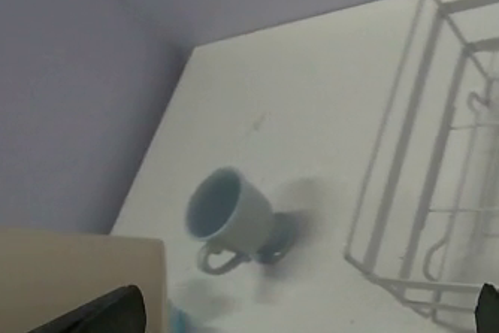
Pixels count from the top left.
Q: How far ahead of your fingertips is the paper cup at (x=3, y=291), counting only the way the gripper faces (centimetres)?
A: Approximately 6.7 centimetres.
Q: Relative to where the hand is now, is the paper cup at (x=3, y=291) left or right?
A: From what I can see, left.
